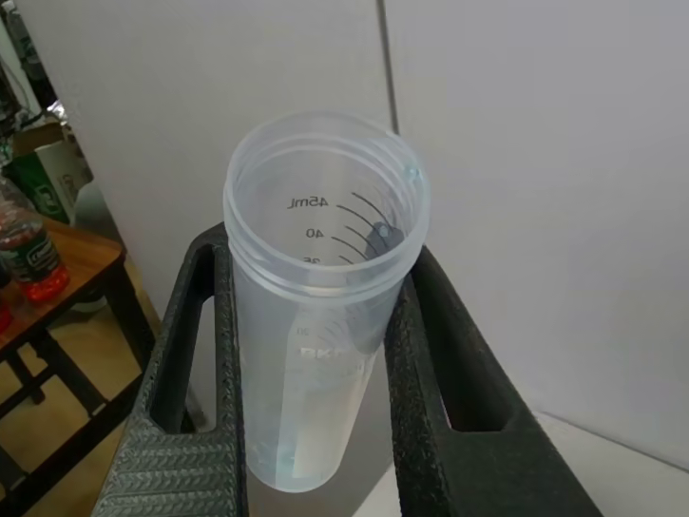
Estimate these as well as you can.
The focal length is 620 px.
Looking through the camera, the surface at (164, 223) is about 0.67 m away.
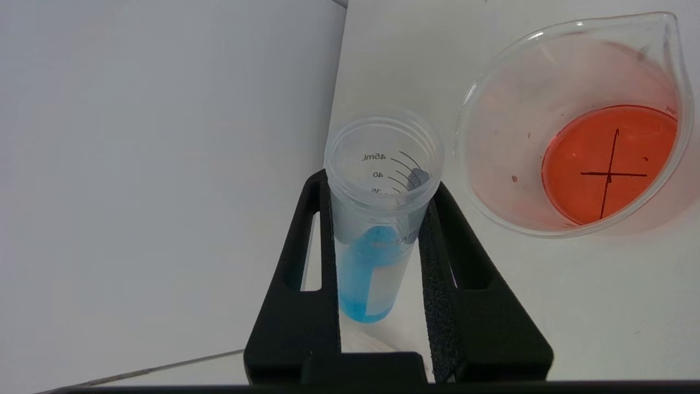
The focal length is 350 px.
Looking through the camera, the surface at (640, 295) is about 0.19 m away.
